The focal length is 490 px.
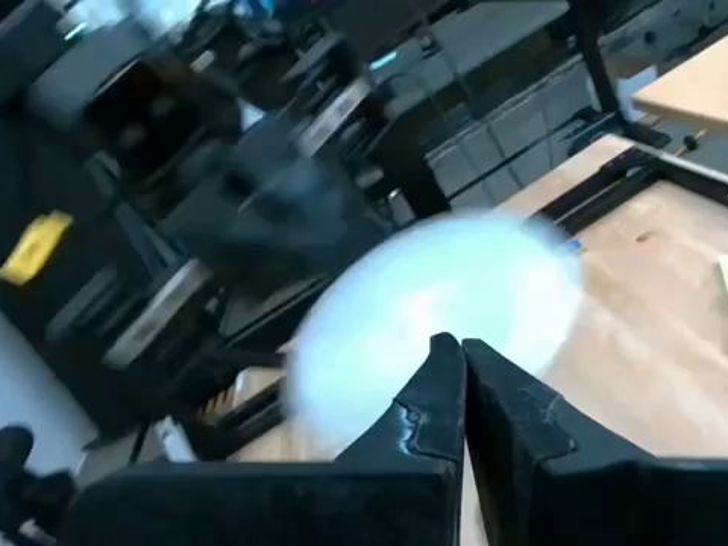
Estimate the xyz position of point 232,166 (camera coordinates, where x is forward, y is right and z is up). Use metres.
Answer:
(0.220, -0.056, 0.046)

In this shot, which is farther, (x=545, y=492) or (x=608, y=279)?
(x=608, y=279)

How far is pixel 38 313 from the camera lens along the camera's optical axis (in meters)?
2.667

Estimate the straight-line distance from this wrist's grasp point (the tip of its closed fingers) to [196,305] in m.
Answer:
0.152

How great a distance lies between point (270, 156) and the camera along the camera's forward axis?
0.221m

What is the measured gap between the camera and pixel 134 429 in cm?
285.8

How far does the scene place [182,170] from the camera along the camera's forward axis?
0.734 ft

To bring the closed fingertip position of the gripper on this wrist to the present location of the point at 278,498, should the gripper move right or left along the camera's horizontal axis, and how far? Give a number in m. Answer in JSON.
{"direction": "left", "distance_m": 0.029}

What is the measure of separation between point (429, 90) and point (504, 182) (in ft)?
5.826

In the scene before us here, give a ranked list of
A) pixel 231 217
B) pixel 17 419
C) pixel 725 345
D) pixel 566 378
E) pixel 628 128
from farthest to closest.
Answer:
pixel 17 419
pixel 628 128
pixel 566 378
pixel 725 345
pixel 231 217

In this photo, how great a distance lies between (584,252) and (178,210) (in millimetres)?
524

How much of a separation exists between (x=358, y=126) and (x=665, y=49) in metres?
3.265

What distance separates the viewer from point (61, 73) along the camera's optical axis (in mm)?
218

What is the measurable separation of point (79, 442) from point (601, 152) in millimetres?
3015

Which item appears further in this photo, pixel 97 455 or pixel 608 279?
pixel 97 455

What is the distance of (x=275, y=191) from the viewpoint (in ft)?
0.708

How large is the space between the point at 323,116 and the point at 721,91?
0.794 m

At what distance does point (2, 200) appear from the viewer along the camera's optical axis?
8.156 ft

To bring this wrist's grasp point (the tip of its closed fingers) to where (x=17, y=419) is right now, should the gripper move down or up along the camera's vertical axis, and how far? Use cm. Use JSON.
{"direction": "down", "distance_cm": 69.5}

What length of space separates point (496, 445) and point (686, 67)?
3.429ft

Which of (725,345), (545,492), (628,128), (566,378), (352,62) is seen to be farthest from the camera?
(628,128)

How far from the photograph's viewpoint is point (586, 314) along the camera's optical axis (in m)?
0.523

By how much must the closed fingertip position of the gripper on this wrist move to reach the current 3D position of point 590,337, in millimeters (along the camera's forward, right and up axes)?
(389, 218, -50)

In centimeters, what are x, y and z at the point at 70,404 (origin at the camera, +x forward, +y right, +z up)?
(283.3, -157.8, -71.2)

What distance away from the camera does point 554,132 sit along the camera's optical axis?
2643mm

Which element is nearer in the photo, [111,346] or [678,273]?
[111,346]

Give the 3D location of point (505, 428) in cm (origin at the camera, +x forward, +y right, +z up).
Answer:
(6.9, 2.0, -2.2)
